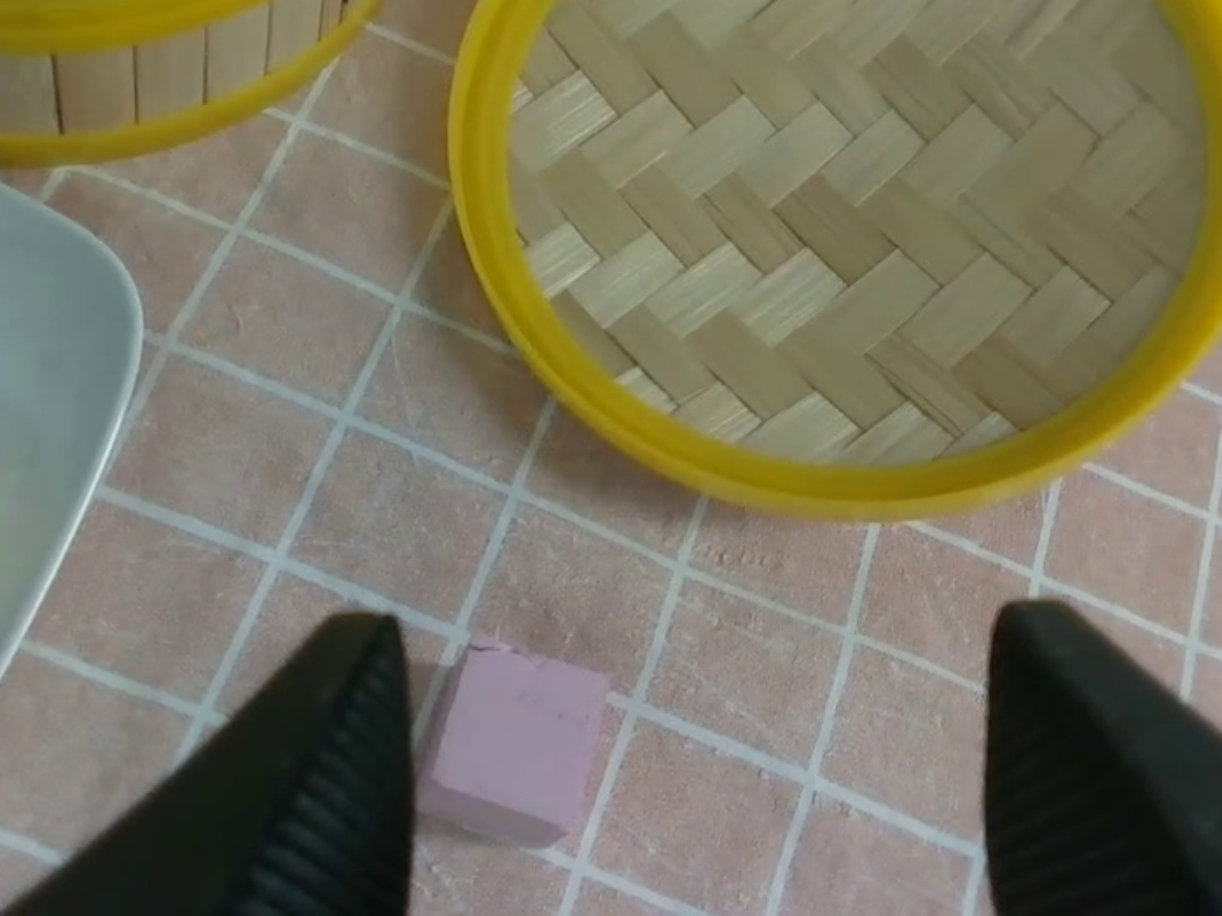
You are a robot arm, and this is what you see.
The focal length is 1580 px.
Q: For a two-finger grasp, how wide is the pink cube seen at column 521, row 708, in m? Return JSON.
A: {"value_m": 0.037}
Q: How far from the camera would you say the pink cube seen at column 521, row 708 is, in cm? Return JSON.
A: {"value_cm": 36.0}
